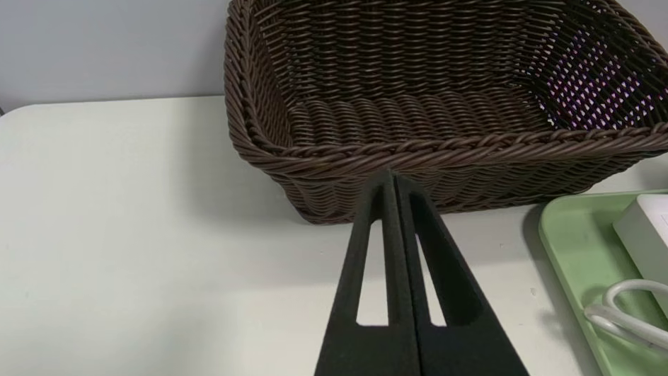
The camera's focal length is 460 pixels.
I need to know which of point (543, 200) and point (68, 335) is farther from the camera.
point (543, 200)
I'm trying to tell which is farther from the camera, point (519, 71) or point (147, 246).
point (519, 71)
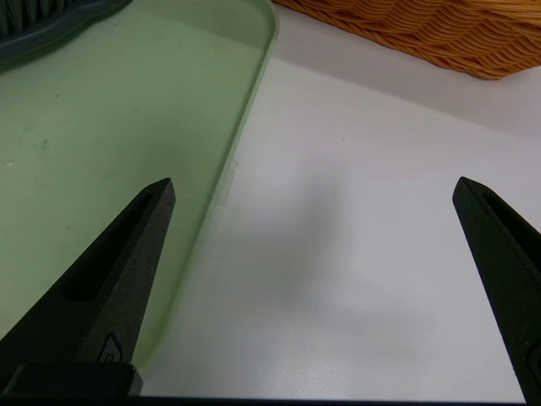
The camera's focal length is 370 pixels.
I'm trying to tell which is farther from the camera, point (58, 335) or point (411, 203).
point (411, 203)
